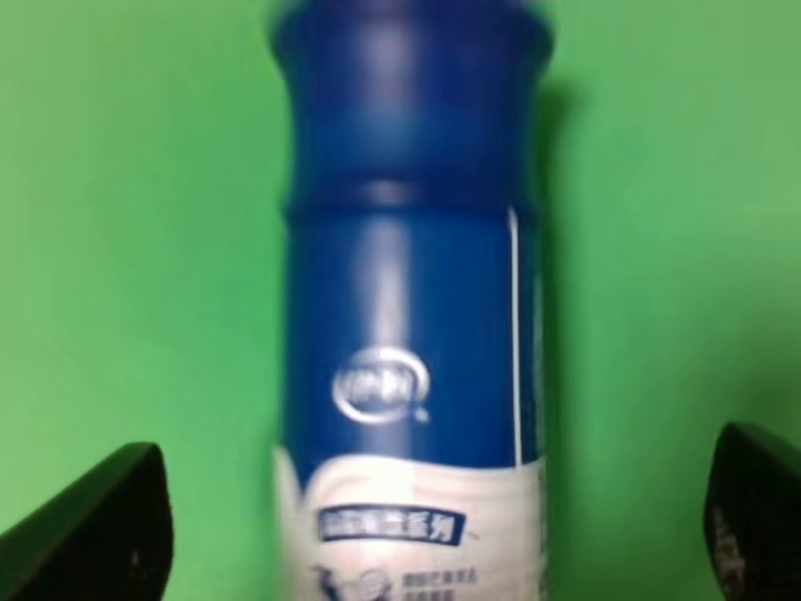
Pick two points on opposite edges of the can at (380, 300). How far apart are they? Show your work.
Physical size ≈ 4.4 cm
Edge pixels: (285, 300), (537, 300)
Apparent size = 537 - 285 = 252 px
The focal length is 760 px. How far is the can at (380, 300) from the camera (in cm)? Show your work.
Distance = focal length * physical size / apparent size = 760 * 4.4 / 252 = 13.3 cm
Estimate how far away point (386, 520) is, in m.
0.119
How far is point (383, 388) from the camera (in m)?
0.121
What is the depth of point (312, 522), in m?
0.123
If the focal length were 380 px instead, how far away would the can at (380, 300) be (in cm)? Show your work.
Distance = focal length * physical size / apparent size = 380 * 4.4 / 252 = 6.6 cm
